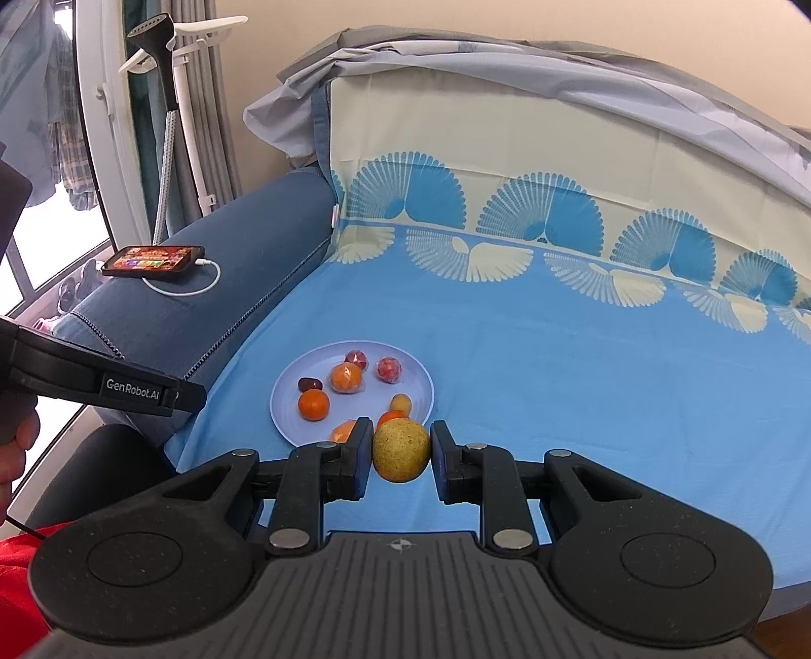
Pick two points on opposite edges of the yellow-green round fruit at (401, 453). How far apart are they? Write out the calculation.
Real span ≈ 2.3 cm
Endpoints: (401, 417), (401, 483)
Apparent span = 483 − 417 = 66 px
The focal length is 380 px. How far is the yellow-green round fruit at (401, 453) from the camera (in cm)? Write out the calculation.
Depth = focal length × real span ÷ apparent span = 380 × 2.3 ÷ 66 = 13.2 cm
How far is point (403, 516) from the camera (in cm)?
34.6
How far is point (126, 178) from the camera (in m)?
0.881
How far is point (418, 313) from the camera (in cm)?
62.6
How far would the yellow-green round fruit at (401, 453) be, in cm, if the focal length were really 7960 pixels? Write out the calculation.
Depth = focal length × real span ÷ apparent span = 7960 × 2.3 ÷ 66 = 277.4 cm
